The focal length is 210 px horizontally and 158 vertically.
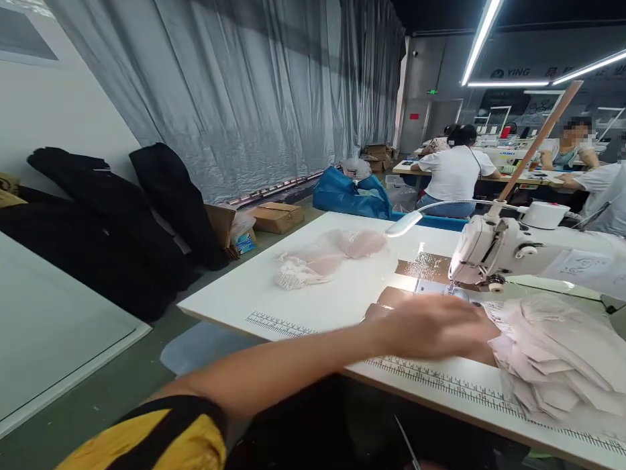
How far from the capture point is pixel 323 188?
80.2 centimetres

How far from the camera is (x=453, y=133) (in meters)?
1.16

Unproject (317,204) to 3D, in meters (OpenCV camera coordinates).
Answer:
(0.019, -0.151, 0.798)

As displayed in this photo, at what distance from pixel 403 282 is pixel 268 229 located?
1.70 meters

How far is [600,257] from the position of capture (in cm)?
16.7

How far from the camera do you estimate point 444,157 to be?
1.15 metres

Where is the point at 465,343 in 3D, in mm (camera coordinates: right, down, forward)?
(162, 157, 197)

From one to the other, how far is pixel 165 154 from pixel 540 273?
1.55 m

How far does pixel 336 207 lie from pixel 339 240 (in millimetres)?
264

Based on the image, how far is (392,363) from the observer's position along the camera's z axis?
274 mm

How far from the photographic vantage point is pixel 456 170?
1.10m

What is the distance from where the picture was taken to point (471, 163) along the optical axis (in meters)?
1.06

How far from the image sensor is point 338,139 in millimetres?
3379

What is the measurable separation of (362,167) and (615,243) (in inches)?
140.98

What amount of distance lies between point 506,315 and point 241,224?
171.3cm

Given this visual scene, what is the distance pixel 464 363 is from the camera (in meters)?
0.24

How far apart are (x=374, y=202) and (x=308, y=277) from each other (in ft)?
1.56

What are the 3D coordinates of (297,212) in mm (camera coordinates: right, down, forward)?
(-144, -302, 2218)
